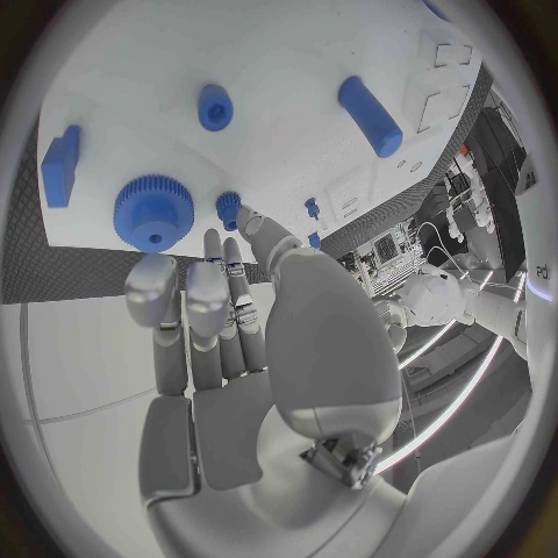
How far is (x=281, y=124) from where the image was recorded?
82 mm

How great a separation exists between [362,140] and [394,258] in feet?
8.57

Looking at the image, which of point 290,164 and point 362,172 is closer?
point 290,164

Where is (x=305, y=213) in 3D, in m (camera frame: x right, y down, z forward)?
(0.044, -0.072, 0.203)

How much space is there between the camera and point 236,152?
89 mm

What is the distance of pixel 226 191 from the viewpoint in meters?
0.12

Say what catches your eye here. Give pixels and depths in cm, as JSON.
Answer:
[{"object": "toothed gear", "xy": [152, 210], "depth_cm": 7.8}]

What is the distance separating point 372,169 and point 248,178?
0.509ft

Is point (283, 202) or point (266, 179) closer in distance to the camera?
point (266, 179)

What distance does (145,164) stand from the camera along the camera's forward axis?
0.206 feet

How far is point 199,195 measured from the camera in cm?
10.8

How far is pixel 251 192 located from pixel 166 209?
0.07 metres

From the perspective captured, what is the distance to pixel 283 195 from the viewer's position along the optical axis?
15.4cm

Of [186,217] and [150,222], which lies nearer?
[150,222]

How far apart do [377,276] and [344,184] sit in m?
3.42

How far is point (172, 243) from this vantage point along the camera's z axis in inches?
4.28

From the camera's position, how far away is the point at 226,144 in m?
0.08

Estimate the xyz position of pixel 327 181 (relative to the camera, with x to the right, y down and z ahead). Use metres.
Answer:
(0.061, -0.088, 0.157)
